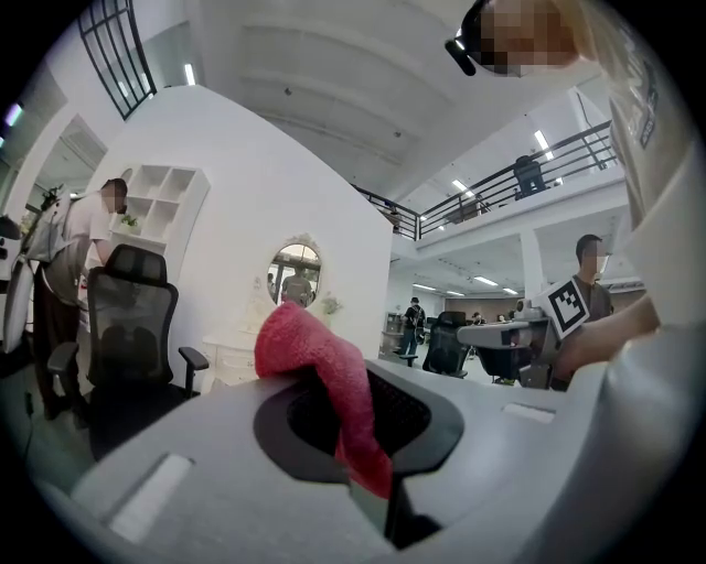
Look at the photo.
<question>Estimate the camera's range to the cloth located at <325, 375>. I need it in metres.</question>
<answer>Close to 0.07 m.</answer>
<question>Which lies at a shorter distance from the camera: point <221, 273> or point <270, 206>?</question>
<answer>The closer one is point <221, 273>.</answer>
<question>What's the distance to point <318, 165> from the camera position, in metres?</question>
<answer>Close to 1.59 m.</answer>
<question>If I drew a straight line from the cloth located at <325, 375> to point <221, 273>, how long would it be, in metres?</question>
<answer>About 1.53 m apart.</answer>
